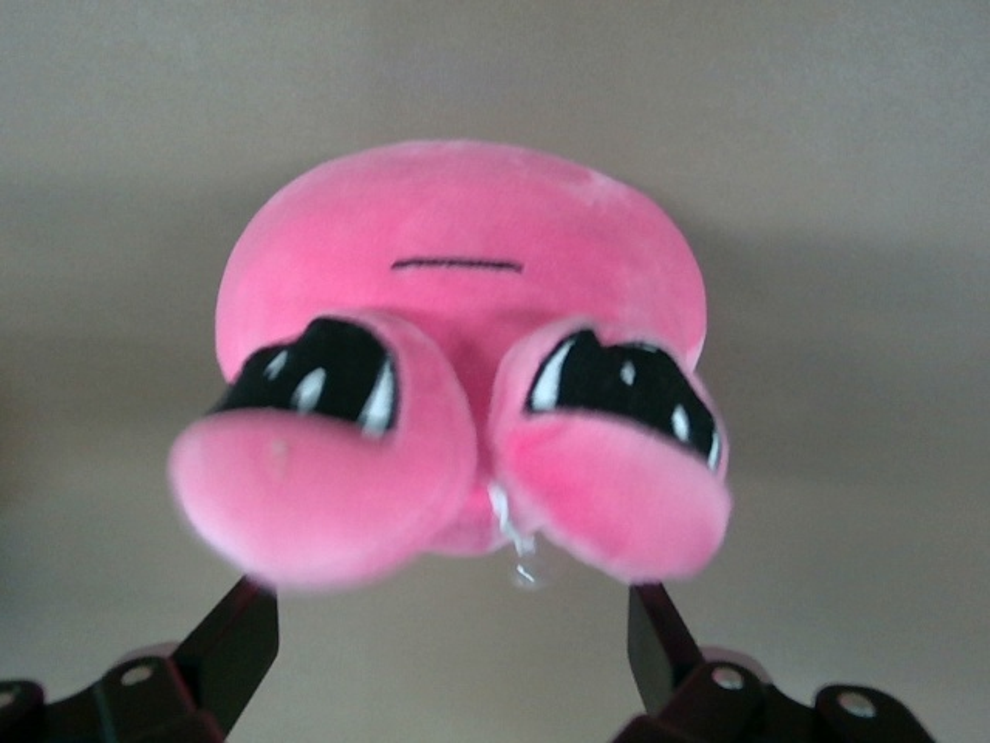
Seen from the wrist camera, the eyes at (333, 372) is offset from the fingertips by 1.1 inches to the left.
